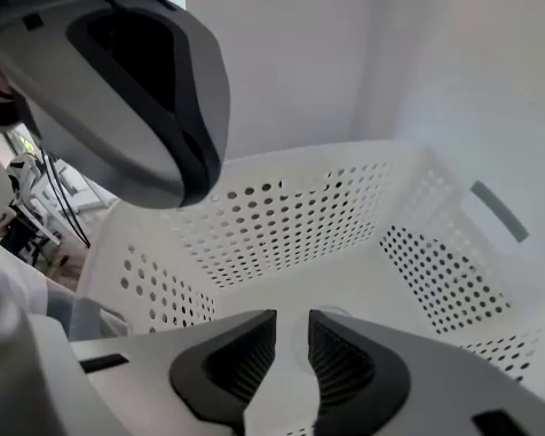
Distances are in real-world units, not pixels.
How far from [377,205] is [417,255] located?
0.341ft

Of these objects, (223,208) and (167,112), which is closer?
(167,112)

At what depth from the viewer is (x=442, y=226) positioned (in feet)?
0.528

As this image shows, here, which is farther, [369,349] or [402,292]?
[402,292]

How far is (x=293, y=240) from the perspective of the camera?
232mm

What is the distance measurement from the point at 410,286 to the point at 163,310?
358 millimetres

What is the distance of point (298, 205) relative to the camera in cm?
19.4

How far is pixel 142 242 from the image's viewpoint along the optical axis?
0.512ft

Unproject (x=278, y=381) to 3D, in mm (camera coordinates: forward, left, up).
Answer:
(207, -2, -256)

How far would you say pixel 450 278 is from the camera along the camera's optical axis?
15.1 cm

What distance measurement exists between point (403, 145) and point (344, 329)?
8.13 inches

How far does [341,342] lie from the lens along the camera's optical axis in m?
0.063

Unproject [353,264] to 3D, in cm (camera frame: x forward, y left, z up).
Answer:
(28.8, -14.7, -8.6)

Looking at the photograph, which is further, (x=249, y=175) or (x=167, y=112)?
(x=249, y=175)

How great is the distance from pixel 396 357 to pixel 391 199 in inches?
9.62

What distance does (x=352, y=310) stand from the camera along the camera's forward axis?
24.6 cm

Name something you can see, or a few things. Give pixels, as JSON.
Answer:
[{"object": "cup", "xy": [326, 310]}]

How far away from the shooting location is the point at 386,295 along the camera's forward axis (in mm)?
245
